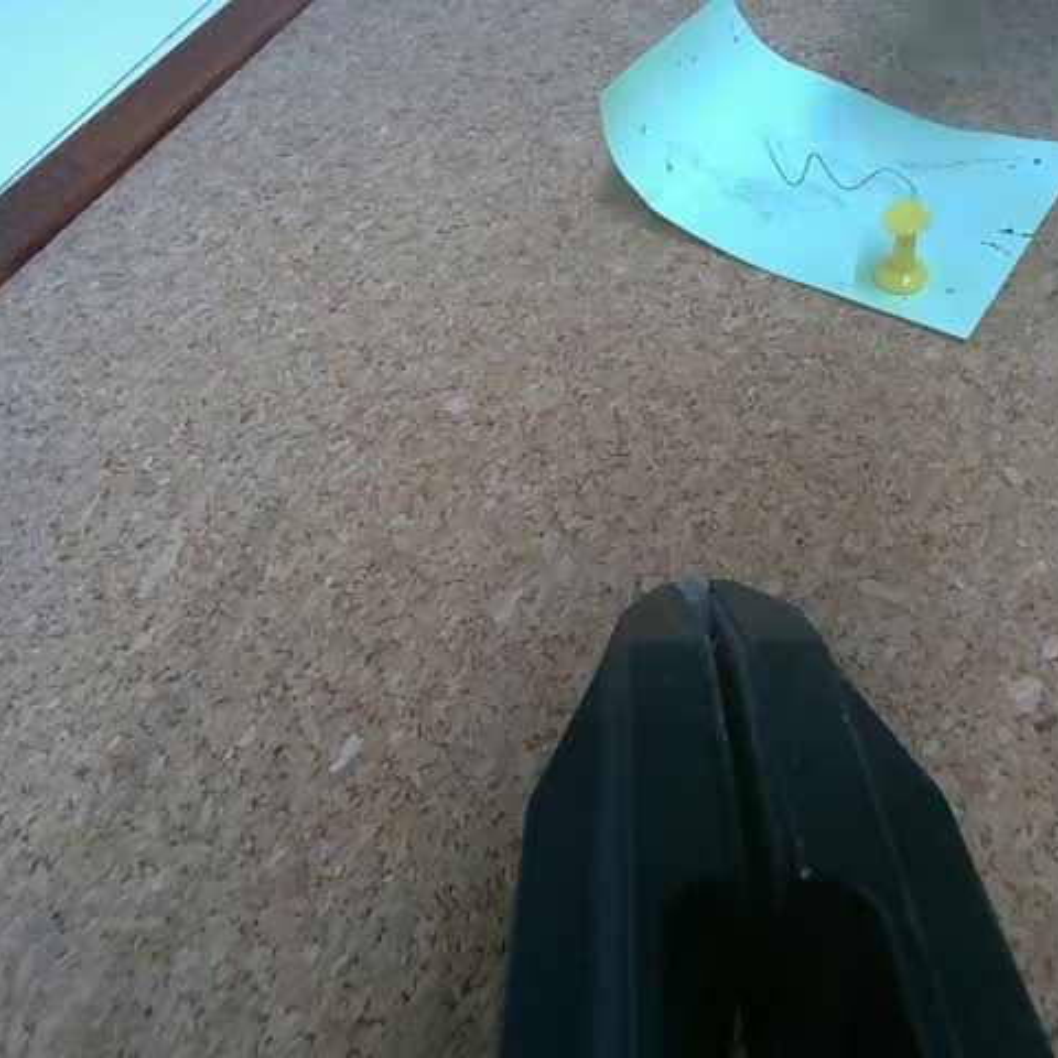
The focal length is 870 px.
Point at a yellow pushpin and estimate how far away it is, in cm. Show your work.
Pixel: (900, 274)
Edge pixels: (900, 294), (904, 199)
Size in the image = √((904 - 900)² + (294 - 199)²) = 95 px
True size ≈ 1.4 cm
Depth = focal length × true size / size in the image = 870 × 1.4 / 95 = 12.8 cm
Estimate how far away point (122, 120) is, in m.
0.18
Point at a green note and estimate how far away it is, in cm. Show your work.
Pixel: (772, 159)
Edge pixels: (616, 80), (1023, 248)
Size in the image = √((1023 - 616)² + (248 - 80)²) = 440 px
True size ≈ 7.3 cm
Depth = focal length × true size / size in the image = 870 × 7.3 / 440 = 14.4 cm
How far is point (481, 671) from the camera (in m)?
0.10
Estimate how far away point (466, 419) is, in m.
0.13
